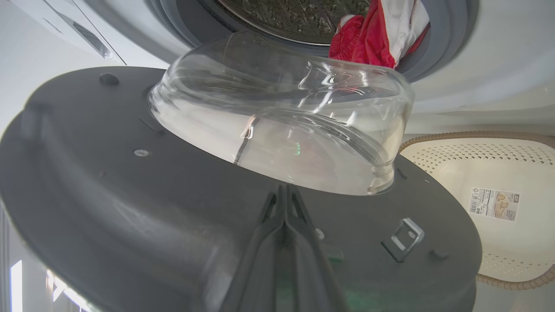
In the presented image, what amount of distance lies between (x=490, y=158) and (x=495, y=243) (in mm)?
167

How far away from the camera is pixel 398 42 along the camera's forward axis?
283 millimetres

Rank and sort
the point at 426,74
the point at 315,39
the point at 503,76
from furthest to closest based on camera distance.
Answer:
1. the point at 315,39
2. the point at 426,74
3. the point at 503,76

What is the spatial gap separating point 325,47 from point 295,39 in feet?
0.21

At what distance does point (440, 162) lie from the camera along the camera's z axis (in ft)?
1.61

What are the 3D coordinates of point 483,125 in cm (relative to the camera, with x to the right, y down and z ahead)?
(34.6, -4.7, 33.7)

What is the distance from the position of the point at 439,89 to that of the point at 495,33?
149 millimetres

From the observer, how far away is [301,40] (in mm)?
408

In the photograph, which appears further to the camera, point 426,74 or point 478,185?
point 478,185

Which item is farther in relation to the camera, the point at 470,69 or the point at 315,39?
the point at 315,39

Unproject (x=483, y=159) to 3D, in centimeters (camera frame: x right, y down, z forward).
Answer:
(43.5, 1.1, 42.4)

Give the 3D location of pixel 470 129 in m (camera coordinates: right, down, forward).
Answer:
(0.356, -0.045, 0.374)

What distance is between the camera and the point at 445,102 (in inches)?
12.60

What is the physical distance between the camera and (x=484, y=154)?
16.00 inches

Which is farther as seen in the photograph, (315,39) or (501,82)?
(315,39)

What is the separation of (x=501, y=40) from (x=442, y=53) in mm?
48

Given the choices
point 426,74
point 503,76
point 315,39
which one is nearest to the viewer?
point 503,76

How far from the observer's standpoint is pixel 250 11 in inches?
14.22

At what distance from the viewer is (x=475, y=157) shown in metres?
0.43

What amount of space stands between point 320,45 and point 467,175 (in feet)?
1.41

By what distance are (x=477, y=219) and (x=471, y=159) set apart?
0.13 metres

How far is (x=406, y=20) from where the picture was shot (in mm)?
272

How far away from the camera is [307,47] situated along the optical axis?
413 mm
